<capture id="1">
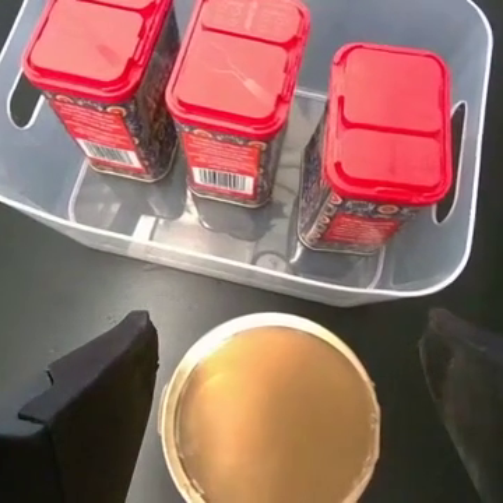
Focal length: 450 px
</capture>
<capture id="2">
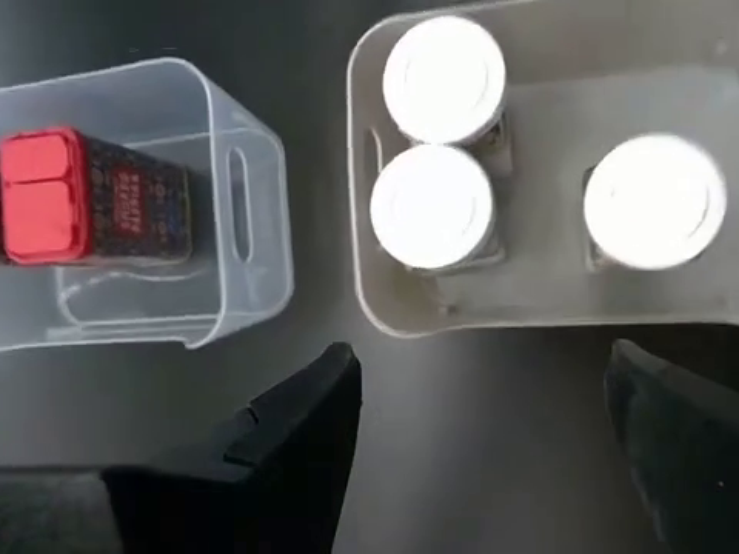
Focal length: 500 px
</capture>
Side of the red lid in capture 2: left.
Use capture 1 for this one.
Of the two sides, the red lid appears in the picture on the right.
